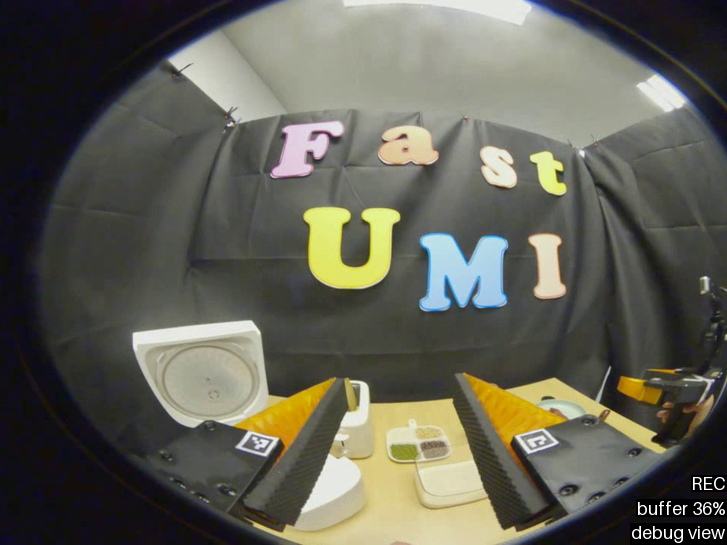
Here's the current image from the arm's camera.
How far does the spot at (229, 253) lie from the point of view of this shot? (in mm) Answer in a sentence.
The spot at (229, 253) sits about 869 mm away.
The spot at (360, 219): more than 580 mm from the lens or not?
yes
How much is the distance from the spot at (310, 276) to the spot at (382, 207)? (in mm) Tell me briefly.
Straight line: 397 mm.
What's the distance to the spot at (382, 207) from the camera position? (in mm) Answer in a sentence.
It's 881 mm away.
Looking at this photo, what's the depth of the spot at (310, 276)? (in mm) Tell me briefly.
870 mm.
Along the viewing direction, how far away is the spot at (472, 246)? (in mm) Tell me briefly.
Approximately 850 mm.
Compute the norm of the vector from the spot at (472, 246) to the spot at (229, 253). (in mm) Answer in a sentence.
It comes to 964 mm.
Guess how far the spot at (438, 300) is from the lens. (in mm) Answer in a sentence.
That's 847 mm.
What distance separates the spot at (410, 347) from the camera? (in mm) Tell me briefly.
Around 850 mm.
